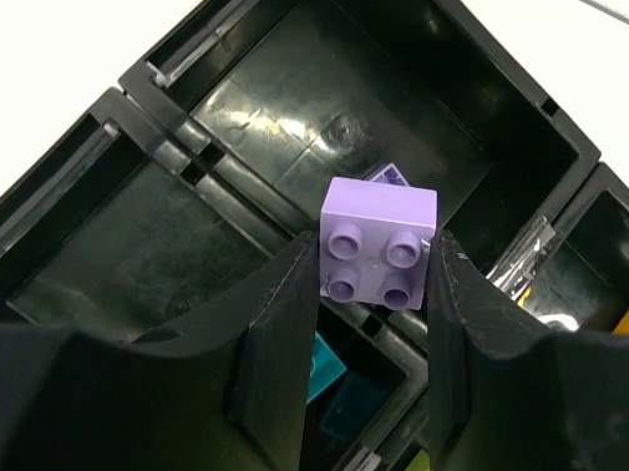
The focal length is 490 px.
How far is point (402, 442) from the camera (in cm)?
19.2
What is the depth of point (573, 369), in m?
0.036
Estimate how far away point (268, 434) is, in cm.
8.7
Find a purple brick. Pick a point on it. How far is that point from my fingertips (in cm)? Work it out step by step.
Where the fingertips would meet: at (366, 243), depth: about 14.9 cm
Purple brick: at (378, 224), depth: about 12.8 cm
Ahead = object depth - fingertip depth = 12.8 - 14.9 = -2.1 cm
Right of the fingertips: about 0.4 cm
Down from the fingertips: about -0.7 cm
Total distance = sqrt(ahead^2 + right^2 + down^2) = sqrt((-2.1)^2 + 0.4^2 + (-0.7)^2) = 2.2 cm
